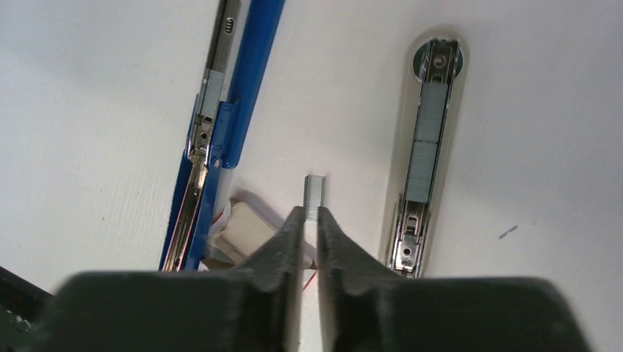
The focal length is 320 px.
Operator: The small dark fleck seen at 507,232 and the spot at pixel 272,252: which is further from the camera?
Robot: The small dark fleck seen at 507,232, I'd say.
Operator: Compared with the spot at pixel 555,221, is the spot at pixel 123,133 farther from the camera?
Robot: Yes
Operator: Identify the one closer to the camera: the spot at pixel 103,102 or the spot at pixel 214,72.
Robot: The nearer one is the spot at pixel 214,72.
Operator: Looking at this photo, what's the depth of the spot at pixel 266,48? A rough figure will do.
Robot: Around 21 centimetres.
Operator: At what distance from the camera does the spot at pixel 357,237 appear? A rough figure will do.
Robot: The depth is 22 centimetres.
